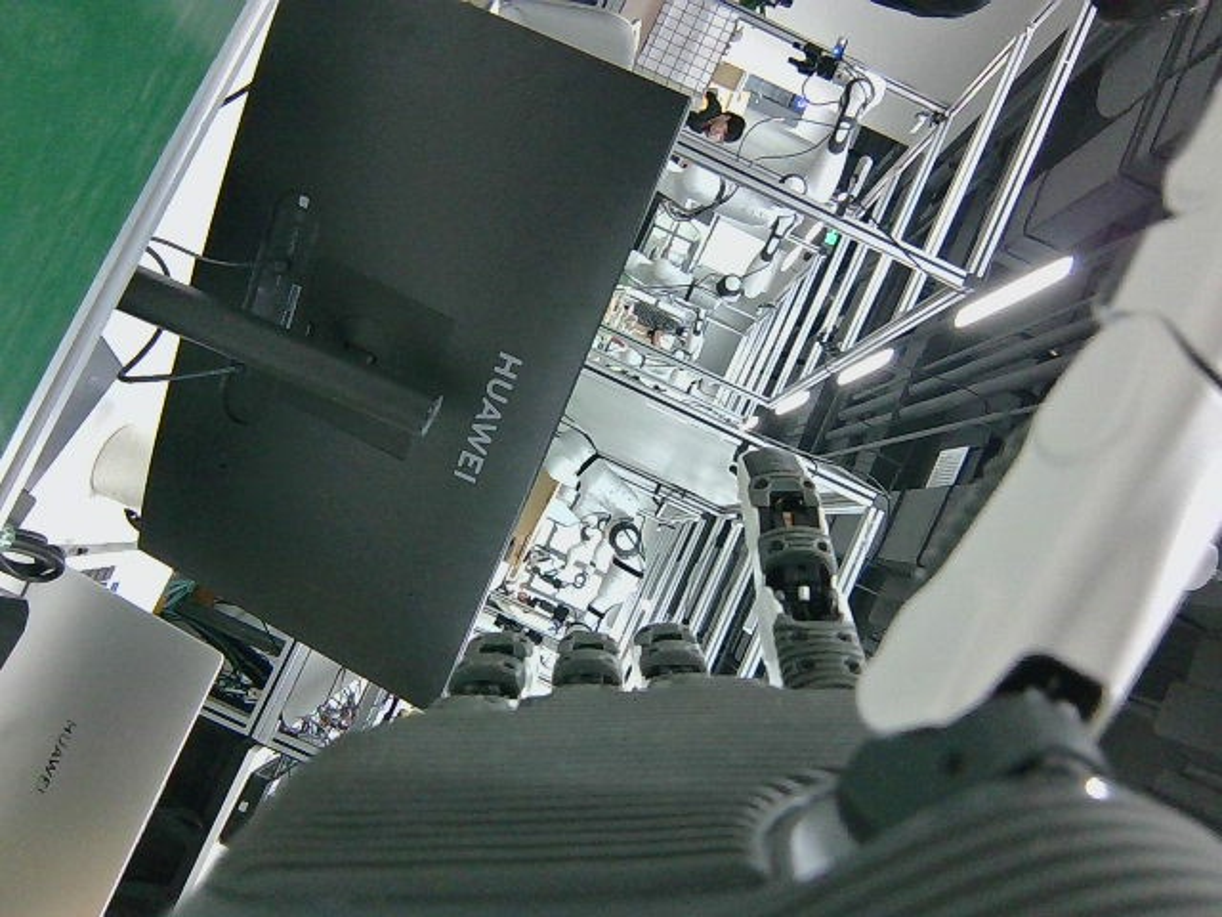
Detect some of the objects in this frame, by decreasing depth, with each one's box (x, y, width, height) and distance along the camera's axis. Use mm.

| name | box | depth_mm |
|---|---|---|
| silver laptop | [0, 569, 221, 348] | 852 |
| black computer monitor | [141, 0, 544, 703] | 667 |

